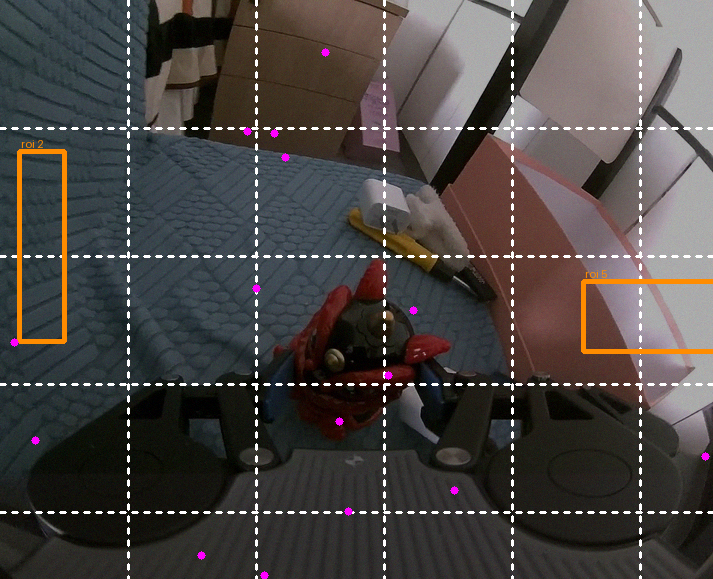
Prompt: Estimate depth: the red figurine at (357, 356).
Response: ~130mm

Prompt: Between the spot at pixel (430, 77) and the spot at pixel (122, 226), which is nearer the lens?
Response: The spot at pixel (122, 226)

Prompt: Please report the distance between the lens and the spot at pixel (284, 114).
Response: ~860mm

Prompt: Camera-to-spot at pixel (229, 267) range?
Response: ~250mm

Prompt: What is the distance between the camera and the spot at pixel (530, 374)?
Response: ~263mm

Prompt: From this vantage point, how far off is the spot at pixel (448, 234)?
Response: ~317mm

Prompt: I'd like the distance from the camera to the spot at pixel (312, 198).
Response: ~333mm

